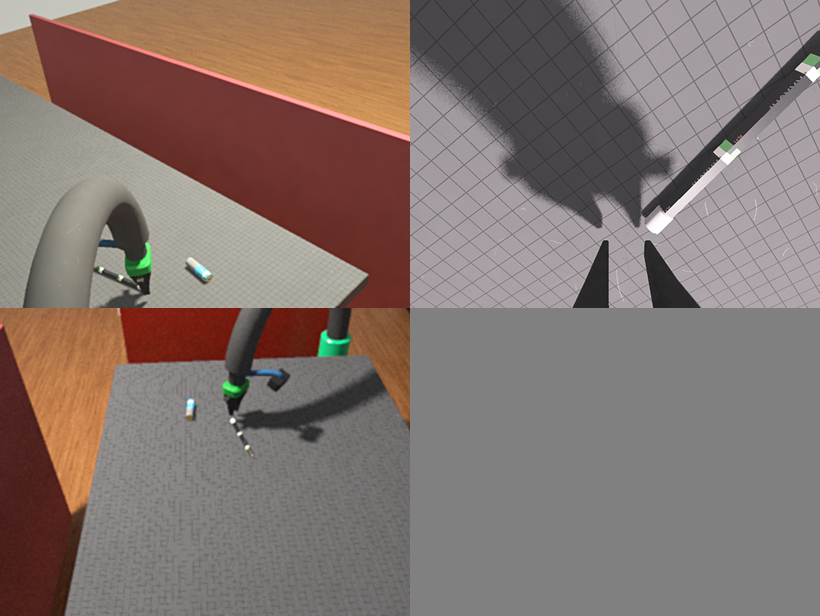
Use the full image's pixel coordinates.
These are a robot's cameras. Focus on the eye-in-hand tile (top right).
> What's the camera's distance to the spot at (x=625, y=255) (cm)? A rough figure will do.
Looks like 17cm.
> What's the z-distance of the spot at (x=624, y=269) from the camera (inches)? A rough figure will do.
Around 7in.
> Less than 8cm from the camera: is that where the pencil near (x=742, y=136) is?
no
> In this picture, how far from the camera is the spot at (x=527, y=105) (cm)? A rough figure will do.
Maybe 13cm.
